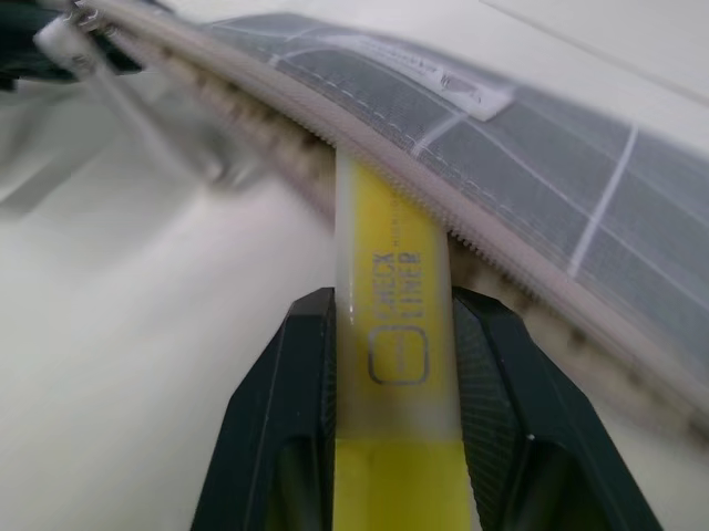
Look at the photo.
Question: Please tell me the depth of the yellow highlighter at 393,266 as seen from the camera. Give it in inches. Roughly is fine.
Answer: 3

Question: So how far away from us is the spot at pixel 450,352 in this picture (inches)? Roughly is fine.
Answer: 3

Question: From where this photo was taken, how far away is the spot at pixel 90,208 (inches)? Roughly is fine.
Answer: 7

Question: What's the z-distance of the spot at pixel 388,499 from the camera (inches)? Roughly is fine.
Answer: 3

